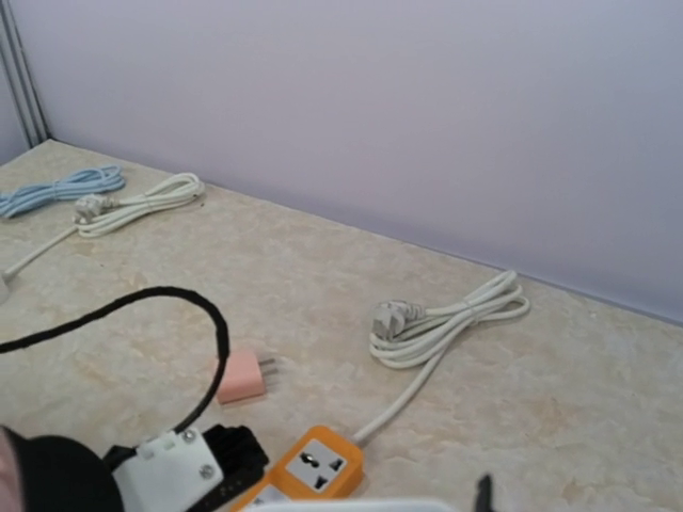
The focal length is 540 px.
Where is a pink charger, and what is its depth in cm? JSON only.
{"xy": [242, 381], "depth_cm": 45.2}
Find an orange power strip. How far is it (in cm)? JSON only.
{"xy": [321, 468], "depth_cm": 38.1}
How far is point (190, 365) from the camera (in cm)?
49.8
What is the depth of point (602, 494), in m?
0.382
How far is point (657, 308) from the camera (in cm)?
54.8
